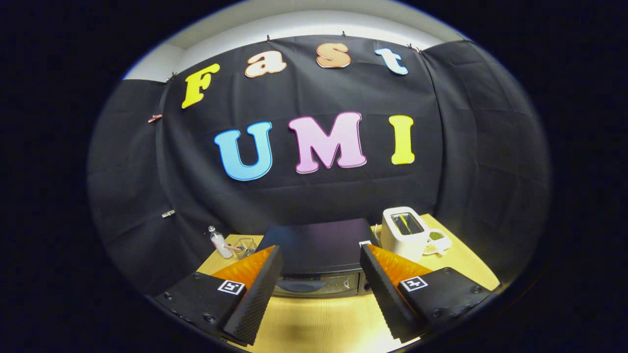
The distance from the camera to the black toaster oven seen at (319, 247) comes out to 37.3 cm.
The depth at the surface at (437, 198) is 90.7 cm.
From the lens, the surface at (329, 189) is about 85.5 cm away.
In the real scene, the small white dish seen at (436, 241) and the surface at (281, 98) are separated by 105.3 cm, point to point.
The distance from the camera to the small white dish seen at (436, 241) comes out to 46.5 cm.
